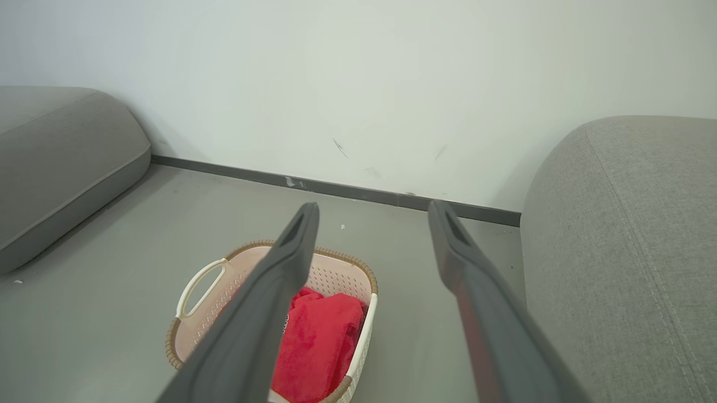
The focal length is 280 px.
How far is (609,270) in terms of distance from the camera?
243 mm

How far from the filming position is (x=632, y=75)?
398mm

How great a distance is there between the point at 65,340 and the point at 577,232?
0.944 m

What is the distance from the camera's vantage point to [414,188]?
28.02 inches

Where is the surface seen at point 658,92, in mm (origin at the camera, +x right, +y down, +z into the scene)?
(453, -163, 396)

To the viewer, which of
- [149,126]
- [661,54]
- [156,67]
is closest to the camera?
[661,54]

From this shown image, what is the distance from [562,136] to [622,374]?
16.82 inches

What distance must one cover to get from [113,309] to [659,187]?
0.954 m

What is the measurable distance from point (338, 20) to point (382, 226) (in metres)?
0.467

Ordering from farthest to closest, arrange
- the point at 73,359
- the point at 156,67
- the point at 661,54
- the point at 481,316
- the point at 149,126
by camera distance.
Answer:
the point at 149,126, the point at 156,67, the point at 73,359, the point at 661,54, the point at 481,316

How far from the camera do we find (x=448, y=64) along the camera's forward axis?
1.614 feet

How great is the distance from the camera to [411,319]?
1.764 ft

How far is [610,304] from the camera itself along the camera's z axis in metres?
0.228

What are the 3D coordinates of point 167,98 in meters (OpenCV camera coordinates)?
(-0.588, -0.313, 0.841)

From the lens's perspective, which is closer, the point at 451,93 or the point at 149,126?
the point at 451,93

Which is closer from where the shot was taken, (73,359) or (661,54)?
(661,54)

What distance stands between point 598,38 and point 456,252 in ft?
1.674

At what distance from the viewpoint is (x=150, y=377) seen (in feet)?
1.636

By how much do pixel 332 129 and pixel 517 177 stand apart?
43.1cm

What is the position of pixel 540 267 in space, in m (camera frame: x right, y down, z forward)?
(0.245, 0.091, 0.369)

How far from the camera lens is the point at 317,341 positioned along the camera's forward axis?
16.84 inches

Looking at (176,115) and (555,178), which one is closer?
(555,178)

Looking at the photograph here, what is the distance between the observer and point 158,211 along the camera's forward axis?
862 millimetres
